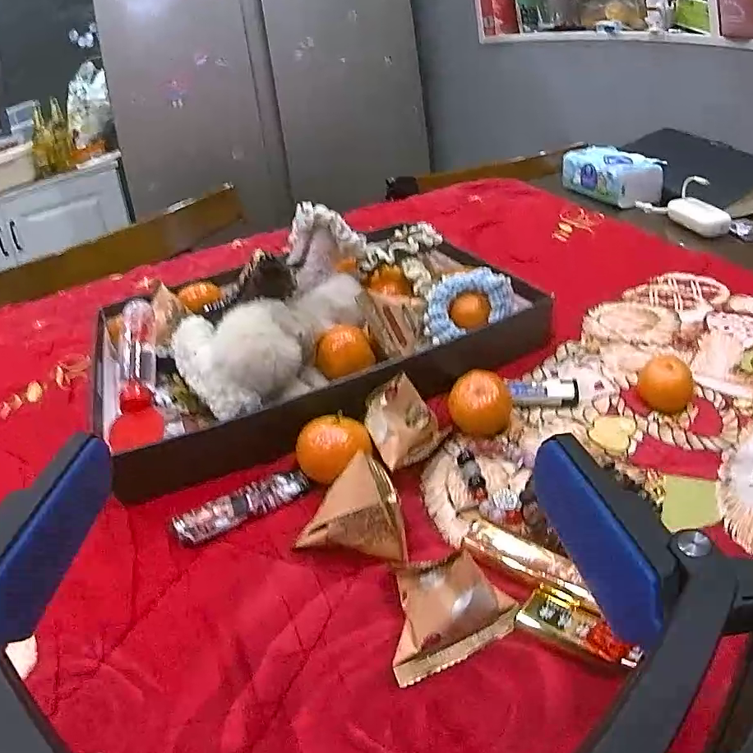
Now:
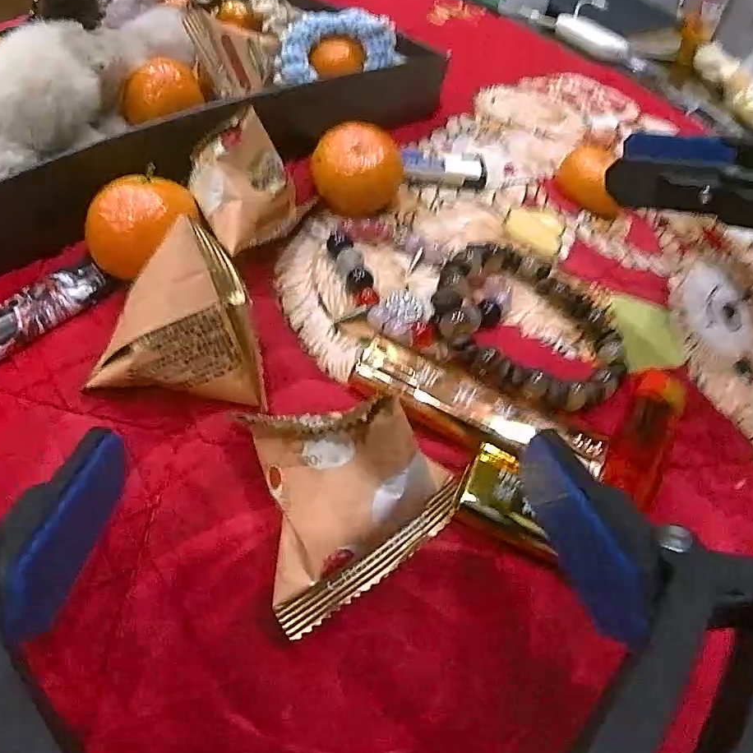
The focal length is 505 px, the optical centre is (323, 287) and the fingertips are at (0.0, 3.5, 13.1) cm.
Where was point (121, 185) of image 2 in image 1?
[321, 423]
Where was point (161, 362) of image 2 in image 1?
[344, 533]
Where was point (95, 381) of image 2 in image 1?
[301, 543]
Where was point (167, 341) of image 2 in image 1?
[349, 521]
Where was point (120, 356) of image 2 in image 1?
[319, 529]
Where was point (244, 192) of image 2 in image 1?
[400, 429]
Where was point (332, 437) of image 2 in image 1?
[435, 571]
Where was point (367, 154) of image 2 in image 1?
[485, 394]
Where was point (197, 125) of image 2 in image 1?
[369, 381]
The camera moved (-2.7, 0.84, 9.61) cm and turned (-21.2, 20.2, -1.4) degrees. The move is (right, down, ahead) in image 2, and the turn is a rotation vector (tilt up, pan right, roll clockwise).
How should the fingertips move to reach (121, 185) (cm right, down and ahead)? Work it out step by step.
Match in image 1: (321, 423)
Lens distortion: too large to triangulate
Depth ~ 15.7 cm
Right of the camera ~ -6.7 cm
Down from the camera ~ -3.4 cm
From the fingertips = (right, down, depth) - fingertips = (-6.7, -3.4, 15.7) - (0.0, 3.5, 13.1) = (-6.7, -6.9, 2.6) cm
Between the fingers? no
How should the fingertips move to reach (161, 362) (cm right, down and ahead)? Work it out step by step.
Match in image 1: (344, 533)
Lens distortion: too large to triangulate
Depth ~ 12.7 cm
Right of the camera ~ -4.2 cm
Down from the camera ~ 2.0 cm
From the fingertips = (right, down, depth) - fingertips = (-4.2, 2.0, 12.7) - (0.0, 3.5, 13.1) = (-4.2, -1.5, -0.4) cm
Between the fingers? maybe
